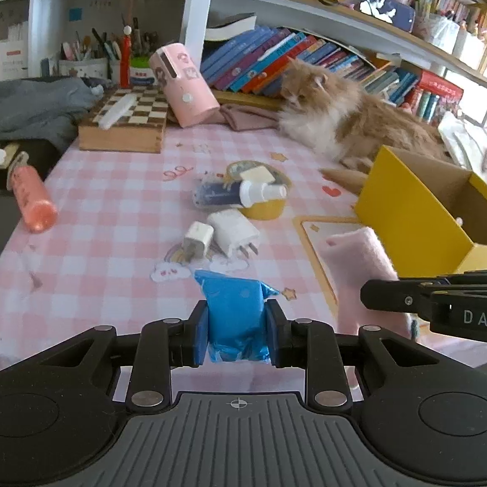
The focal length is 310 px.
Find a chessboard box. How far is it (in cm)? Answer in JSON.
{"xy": [125, 121], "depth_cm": 46.8}
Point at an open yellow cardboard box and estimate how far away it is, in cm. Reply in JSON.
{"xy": [415, 218], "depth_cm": 33.4}
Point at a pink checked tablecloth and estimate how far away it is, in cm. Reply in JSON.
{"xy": [104, 211], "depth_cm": 36.2}
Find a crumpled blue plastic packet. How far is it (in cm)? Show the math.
Location: (234, 310)
Edges: (227, 362), (236, 277)
Size in the image = √((236 − 227)² + (362 − 277)²) = 85 px
Physical size ≈ 3.8 cm
Distance from the camera = focal length × physical size / size in the image = 310 × 3.8 / 85 = 13.9 cm
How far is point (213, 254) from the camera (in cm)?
34.3
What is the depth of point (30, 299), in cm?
24.4
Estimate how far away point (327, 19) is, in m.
0.756
